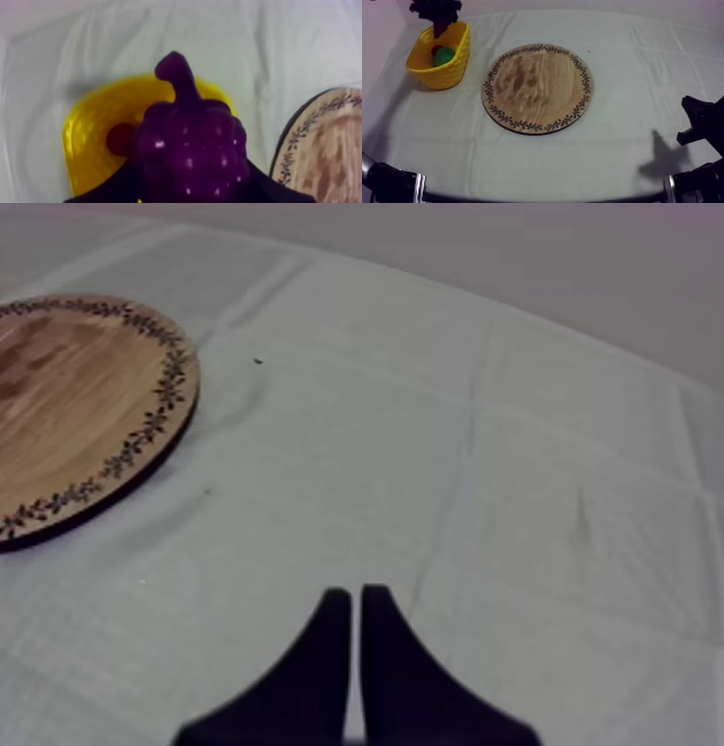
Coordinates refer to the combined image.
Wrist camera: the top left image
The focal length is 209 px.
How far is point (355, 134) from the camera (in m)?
0.280
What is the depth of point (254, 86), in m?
0.313
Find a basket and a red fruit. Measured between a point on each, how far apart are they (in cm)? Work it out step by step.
Basket: pixel (86, 134), depth ≈ 24.9 cm
Red fruit: pixel (118, 139), depth ≈ 28.2 cm
Offset in the image plane ≈ 3.7 cm
Depth offset = 28.2 - 24.9 = 3.3 cm
Distance = sqrt(offset in the image plane^2 + depth offset^2) = sqrt(3.7^2 + 3.3^2) = 5.0 cm
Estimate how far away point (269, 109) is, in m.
0.307
